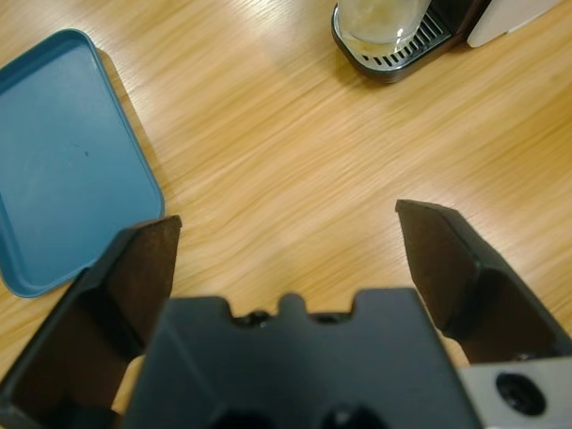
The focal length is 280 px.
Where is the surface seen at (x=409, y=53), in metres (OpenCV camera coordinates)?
(0.099, -0.129, 0.232)

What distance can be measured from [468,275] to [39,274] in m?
0.34

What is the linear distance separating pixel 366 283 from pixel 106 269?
19.6 centimetres

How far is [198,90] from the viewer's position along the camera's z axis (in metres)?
0.27

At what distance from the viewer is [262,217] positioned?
247 mm

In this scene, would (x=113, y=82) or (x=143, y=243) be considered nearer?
(x=143, y=243)

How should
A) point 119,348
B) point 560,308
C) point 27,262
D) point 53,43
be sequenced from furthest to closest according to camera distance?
point 53,43, point 27,262, point 560,308, point 119,348

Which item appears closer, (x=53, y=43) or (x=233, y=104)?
(x=233, y=104)

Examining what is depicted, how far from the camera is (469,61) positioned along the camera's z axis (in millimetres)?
250

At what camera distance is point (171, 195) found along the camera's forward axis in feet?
0.85

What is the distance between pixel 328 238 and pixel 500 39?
0.764 ft

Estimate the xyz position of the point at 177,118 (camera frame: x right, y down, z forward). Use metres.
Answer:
(-0.102, -0.090, 0.272)

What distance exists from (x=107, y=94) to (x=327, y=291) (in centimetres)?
28.1

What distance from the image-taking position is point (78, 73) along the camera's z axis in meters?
0.29

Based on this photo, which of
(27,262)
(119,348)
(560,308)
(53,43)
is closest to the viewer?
(119,348)

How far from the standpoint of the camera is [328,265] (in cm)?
23.4

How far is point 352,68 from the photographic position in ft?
0.86

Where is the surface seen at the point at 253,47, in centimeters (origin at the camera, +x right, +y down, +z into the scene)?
(-3.0, -15.6, 27.6)

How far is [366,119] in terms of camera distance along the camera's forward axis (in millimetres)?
252

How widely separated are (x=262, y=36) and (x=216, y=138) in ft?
0.35

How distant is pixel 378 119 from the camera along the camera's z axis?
0.25 m

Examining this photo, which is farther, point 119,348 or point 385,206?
point 385,206

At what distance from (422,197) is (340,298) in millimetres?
110
